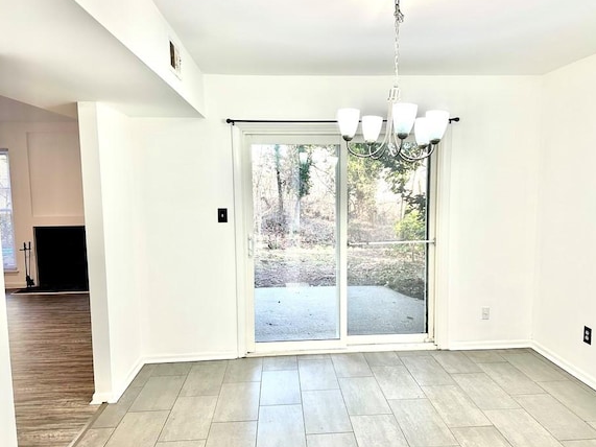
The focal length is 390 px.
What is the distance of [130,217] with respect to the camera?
3.11 m

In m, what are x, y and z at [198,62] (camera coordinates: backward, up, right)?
(-2.80, 1.16, -0.71)

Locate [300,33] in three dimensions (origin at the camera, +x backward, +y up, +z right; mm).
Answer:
(-2275, 1116, 14)

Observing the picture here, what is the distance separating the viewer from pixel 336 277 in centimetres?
345

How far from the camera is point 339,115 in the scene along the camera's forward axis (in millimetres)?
1982

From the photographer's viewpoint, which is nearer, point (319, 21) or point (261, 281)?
point (319, 21)

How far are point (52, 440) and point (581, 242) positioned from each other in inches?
148

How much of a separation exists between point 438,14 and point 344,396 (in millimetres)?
2449

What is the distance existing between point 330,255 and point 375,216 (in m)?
0.53

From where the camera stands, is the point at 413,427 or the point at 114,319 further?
the point at 114,319

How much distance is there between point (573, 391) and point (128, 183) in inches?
143

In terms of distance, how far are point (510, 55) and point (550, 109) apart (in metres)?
0.74

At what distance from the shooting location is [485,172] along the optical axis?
329 cm

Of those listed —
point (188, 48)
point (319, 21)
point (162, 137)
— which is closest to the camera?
point (319, 21)

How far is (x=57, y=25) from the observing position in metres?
1.34

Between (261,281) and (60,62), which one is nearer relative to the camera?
(60,62)

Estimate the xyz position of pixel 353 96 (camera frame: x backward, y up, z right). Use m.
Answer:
(-3.21, 1.06, 0.46)

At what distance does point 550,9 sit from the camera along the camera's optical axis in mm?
1981

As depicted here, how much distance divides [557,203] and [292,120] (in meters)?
2.25

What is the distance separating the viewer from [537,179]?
10.8 feet

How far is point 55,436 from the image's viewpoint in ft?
7.78

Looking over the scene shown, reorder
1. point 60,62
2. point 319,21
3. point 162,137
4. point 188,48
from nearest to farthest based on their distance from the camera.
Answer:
point 60,62 < point 319,21 < point 188,48 < point 162,137

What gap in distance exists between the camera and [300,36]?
230cm
